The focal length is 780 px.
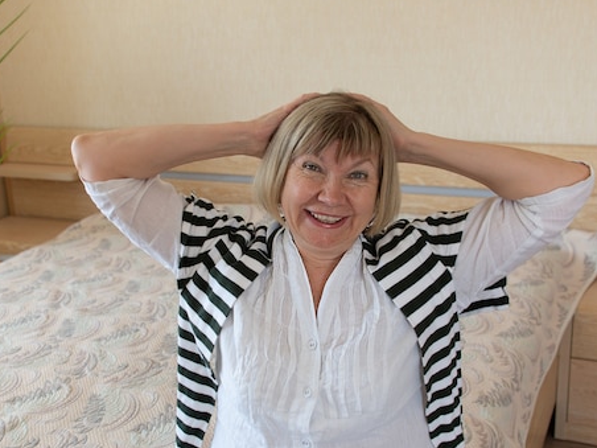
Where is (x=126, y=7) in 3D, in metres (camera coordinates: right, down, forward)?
(-0.69, -0.86, 3.09)

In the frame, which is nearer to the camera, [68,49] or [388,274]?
[388,274]

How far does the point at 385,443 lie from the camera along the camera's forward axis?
1189 millimetres

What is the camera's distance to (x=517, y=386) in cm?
188

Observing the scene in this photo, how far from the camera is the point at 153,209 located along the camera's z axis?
1250 millimetres

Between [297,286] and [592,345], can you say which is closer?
[297,286]

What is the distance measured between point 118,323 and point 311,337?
1125mm

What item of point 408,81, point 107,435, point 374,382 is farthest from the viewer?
point 408,81

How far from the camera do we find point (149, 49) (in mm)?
3100

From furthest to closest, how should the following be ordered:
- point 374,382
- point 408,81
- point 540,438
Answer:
point 408,81 > point 540,438 > point 374,382

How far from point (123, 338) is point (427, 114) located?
1.36 m

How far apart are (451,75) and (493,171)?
1540mm

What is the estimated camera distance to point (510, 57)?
8.62 ft

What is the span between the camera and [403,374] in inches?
47.2

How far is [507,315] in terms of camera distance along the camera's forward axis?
7.24 feet

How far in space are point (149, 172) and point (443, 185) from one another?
1.71m

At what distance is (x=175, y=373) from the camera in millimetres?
1868

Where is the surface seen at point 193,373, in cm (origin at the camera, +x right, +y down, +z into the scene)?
(-17, 24, 125)

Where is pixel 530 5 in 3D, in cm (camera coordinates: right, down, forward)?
(75, -71, 257)

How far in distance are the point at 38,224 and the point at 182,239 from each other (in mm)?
2323

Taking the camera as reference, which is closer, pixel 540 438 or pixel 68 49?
pixel 540 438

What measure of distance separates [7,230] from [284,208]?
94.4 inches

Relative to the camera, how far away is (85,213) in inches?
133
